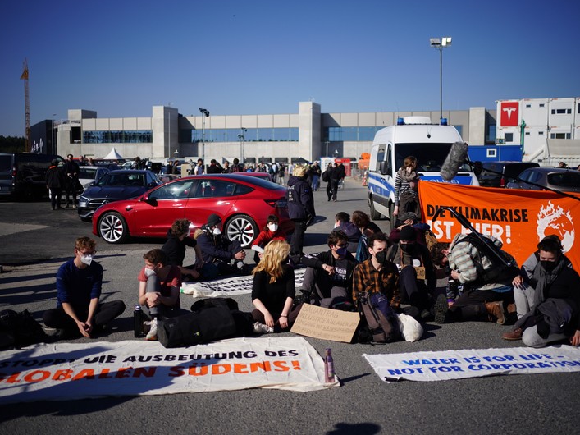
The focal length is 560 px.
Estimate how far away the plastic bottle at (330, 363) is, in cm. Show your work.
Opposite edges: (328, 348), (330, 383)
Real size ≈ 30.1 cm
Size in pixels = √((330 - 328)² + (383 - 348)²) = 35 px
Depth = focal length × real size / size in pixels = 560 × 30.1 / 35 = 481.6 cm
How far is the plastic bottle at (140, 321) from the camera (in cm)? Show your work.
Opposite edges: (138, 305), (138, 338)
Real size ≈ 35.3 cm
Size in pixels = 338 - 305 = 33 px
Depth = focal length × real size / size in pixels = 560 × 35.3 / 33 = 599.0 cm
